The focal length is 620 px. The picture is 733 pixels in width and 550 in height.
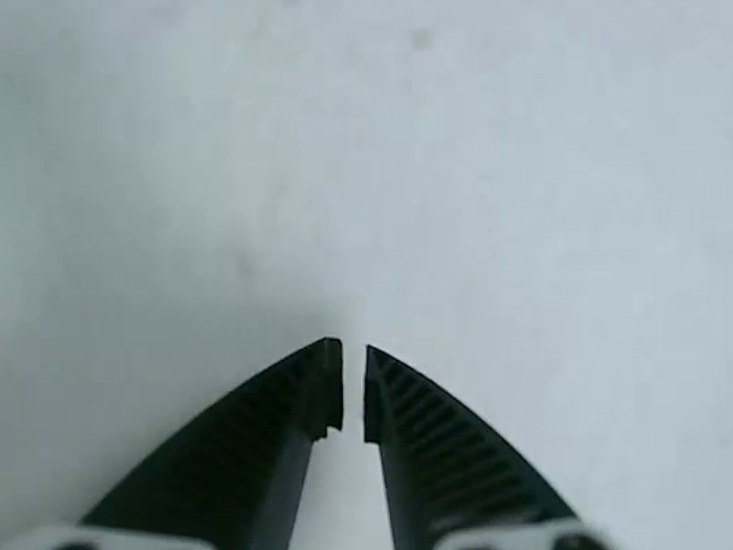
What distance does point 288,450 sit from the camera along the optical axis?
101 mm

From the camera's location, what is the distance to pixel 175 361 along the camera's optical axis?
0.15 metres

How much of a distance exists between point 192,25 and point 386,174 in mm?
62

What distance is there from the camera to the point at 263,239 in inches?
6.00

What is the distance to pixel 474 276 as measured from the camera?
6.06 inches

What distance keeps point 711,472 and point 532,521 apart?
9.2 cm

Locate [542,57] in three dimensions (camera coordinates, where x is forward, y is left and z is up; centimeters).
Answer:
(16.0, -4.5, 5.6)

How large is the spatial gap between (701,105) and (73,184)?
158mm

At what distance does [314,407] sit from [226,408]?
0.02 metres

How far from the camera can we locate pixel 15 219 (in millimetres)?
149

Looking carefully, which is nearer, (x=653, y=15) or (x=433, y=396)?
(x=433, y=396)

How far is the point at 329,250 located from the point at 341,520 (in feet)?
0.21

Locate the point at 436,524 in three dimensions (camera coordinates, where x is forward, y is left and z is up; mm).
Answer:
(85, -9, -34)

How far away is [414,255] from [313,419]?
5.4 cm

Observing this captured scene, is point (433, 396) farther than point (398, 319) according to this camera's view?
No

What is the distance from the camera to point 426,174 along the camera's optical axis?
0.16 meters

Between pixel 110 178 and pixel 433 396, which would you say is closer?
pixel 433 396

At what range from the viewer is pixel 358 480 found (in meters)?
0.15

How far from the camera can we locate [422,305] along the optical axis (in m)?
0.15

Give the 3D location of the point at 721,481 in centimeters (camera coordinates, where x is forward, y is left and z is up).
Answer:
(15.4, -8.6, -5.0)

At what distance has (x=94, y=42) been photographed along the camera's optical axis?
0.15 meters
